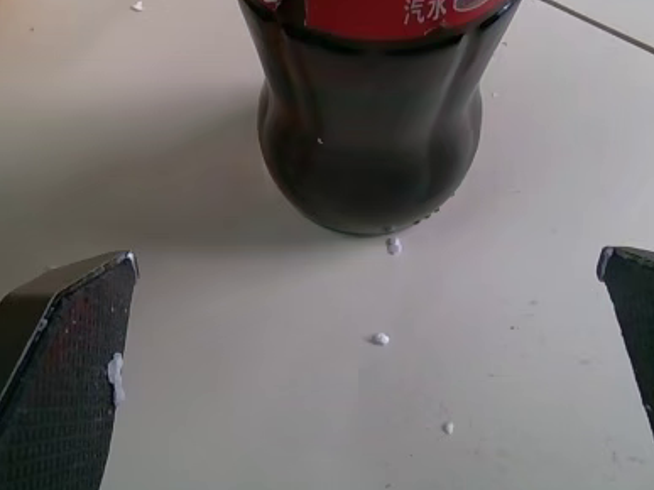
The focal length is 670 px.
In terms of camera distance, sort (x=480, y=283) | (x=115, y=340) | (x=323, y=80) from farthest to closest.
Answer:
1. (x=480, y=283)
2. (x=323, y=80)
3. (x=115, y=340)

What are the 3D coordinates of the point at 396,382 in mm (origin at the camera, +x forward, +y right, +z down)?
(162, 16, 33)

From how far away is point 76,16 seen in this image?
0.213 metres

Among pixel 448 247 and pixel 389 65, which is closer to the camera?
pixel 389 65

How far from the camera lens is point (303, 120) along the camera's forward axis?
5.97 inches

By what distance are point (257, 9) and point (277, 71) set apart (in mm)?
19

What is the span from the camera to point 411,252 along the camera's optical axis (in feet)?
0.580

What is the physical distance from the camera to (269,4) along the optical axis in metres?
0.112

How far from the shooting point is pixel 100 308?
0.276 feet

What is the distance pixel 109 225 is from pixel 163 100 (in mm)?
43

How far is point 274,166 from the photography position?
0.179m

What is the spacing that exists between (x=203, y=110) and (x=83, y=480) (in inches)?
5.41

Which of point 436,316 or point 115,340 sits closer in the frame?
point 115,340

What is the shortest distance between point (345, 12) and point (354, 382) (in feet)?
0.290

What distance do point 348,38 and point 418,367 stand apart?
8.4 centimetres

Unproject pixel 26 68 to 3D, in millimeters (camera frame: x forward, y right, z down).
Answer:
(203, -95, -56)

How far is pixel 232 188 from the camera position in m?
0.184

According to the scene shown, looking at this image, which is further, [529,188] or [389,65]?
[529,188]

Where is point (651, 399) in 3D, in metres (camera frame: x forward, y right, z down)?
(0.092, 0.043, 0.021)

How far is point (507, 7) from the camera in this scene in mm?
121

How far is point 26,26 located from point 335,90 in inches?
5.44

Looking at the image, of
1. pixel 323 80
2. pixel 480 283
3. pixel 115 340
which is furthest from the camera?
pixel 480 283

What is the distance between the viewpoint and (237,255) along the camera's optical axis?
0.175 meters
